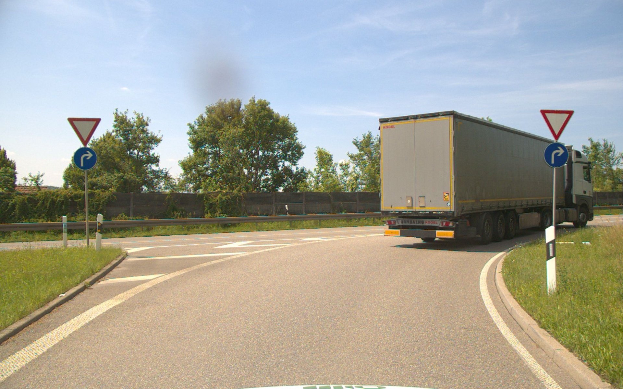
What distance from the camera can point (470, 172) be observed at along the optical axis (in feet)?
53.1

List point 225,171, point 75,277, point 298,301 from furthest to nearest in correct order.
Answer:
point 225,171, point 75,277, point 298,301

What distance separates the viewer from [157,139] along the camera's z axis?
3834 cm

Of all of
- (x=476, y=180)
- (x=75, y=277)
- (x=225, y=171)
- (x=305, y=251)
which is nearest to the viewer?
(x=75, y=277)

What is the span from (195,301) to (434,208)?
31.4ft

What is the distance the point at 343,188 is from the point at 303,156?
9013 millimetres

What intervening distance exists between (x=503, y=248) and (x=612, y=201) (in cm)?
4159

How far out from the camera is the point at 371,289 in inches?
345

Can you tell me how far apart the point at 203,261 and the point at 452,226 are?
7231 millimetres

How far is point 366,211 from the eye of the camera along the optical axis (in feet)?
112

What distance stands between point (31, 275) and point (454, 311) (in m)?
6.54

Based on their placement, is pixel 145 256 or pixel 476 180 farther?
pixel 476 180

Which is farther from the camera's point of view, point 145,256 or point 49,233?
point 49,233

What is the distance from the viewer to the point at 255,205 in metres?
30.1

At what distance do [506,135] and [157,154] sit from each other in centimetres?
2826

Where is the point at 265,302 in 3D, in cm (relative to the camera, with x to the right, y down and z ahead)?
(-73, 152, 751)

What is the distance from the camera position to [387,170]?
1643cm

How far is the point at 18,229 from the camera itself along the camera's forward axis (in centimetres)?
2254

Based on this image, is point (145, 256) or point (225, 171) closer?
point (145, 256)

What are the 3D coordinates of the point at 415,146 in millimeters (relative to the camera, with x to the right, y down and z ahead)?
(2999, -1299, 15874)

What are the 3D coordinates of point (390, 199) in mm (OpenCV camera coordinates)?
(2313, 244, 16372)

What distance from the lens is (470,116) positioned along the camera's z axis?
1621 centimetres

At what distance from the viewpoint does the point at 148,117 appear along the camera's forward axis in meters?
38.9
